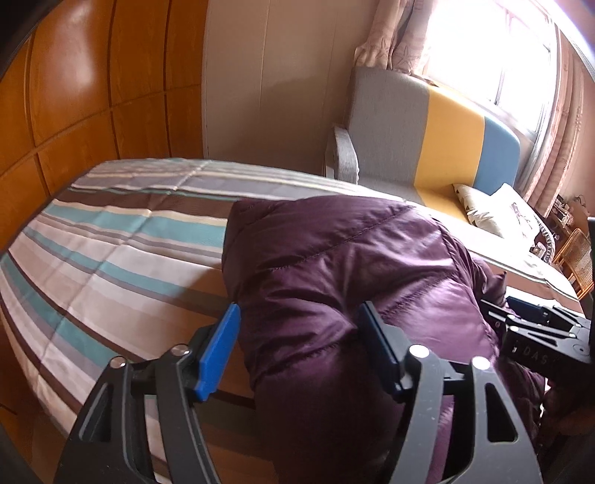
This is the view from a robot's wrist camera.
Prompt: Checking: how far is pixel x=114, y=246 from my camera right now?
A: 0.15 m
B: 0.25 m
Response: B

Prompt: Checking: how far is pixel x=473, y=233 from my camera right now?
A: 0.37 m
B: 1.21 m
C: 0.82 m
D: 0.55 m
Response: A

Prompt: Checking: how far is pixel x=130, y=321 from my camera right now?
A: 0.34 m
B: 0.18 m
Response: B

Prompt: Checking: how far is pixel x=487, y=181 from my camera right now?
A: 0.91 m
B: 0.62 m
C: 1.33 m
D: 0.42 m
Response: A

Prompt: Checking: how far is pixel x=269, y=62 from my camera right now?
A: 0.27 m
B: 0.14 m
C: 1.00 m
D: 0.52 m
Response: C

